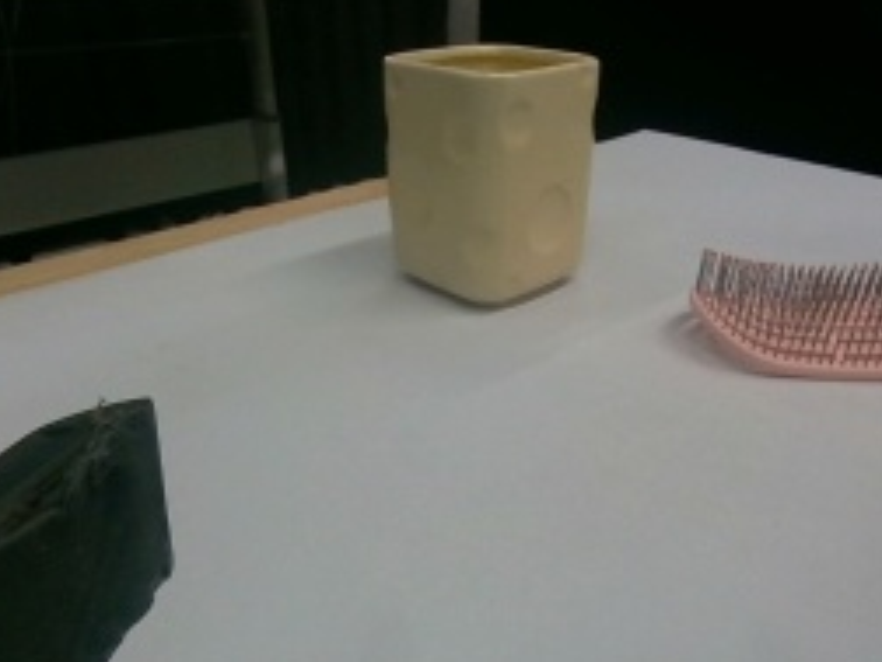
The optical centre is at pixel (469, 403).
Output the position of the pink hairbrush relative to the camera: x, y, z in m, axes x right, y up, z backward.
0.155, 0.035, -0.334
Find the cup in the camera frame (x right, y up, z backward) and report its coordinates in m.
0.010, 0.127, -0.321
